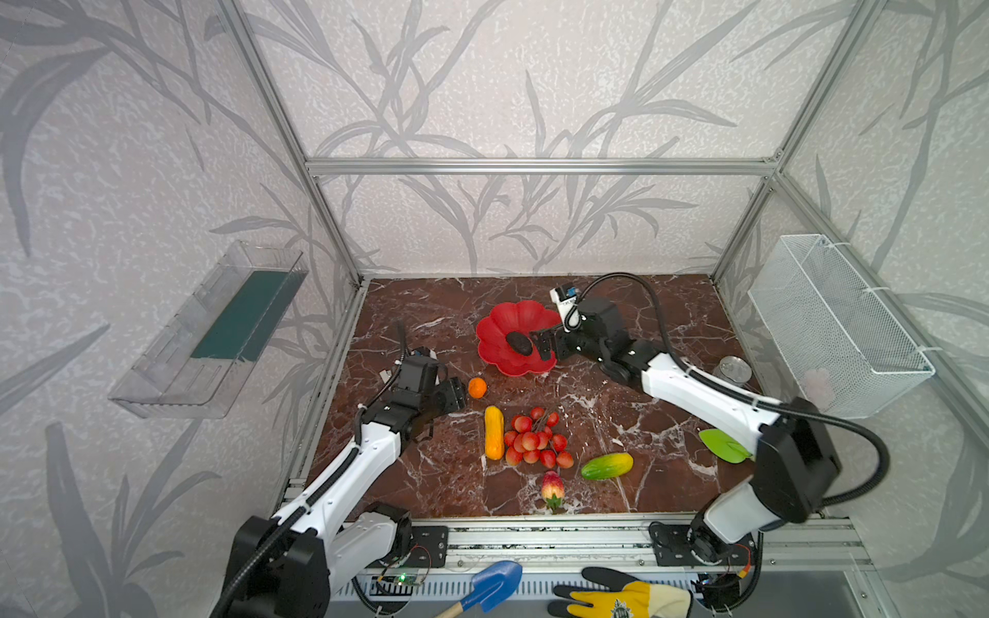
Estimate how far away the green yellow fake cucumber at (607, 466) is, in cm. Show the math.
Actual span ≈ 11.9 cm
Endpoints: (581, 471), (633, 460)
Apparent span = sqrt((633 - 581)^2 + (471 - 460)^2) = 53 px
Focal length ≈ 380 px
Distance = focal length * actual span / apparent span = 380 * 11.9 / 53 = 85.3 cm
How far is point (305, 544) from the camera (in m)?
0.402
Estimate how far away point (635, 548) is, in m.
0.769
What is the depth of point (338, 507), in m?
0.459
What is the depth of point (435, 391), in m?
0.753
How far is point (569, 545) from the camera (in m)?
0.771
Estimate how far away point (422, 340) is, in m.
1.082
